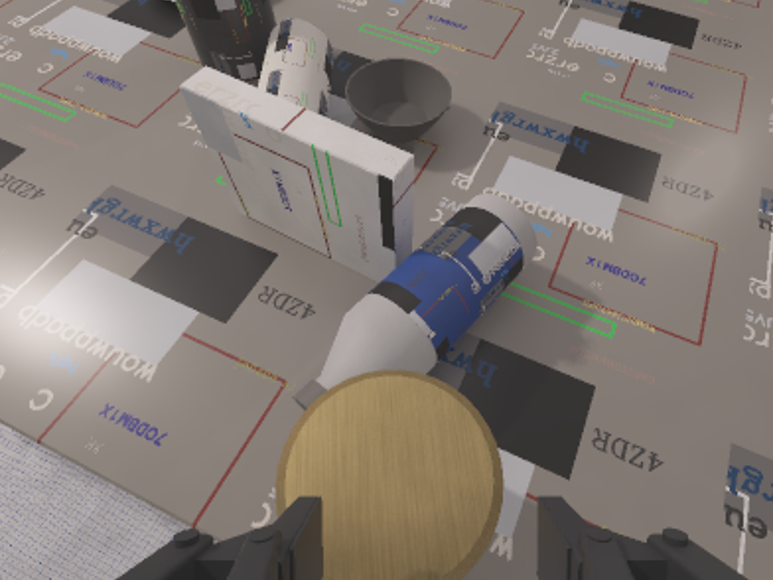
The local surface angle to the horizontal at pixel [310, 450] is 0 degrees.
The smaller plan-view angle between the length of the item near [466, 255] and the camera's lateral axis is 47 degrees.
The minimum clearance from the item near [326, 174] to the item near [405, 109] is 83 mm.
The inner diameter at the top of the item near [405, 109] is 81 mm.
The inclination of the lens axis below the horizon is 58 degrees.
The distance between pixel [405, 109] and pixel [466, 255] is 204 mm.
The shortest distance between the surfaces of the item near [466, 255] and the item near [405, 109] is 87 mm.
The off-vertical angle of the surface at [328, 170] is 0 degrees.
